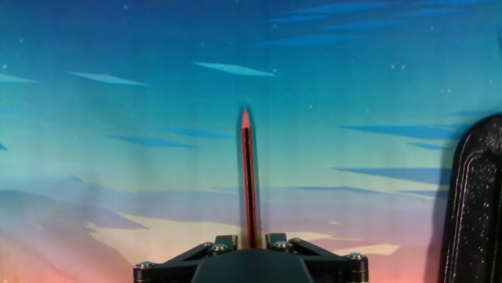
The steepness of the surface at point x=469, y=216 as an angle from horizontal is 3°.
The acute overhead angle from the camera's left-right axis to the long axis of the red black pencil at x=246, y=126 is 87°.
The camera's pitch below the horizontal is 89°.
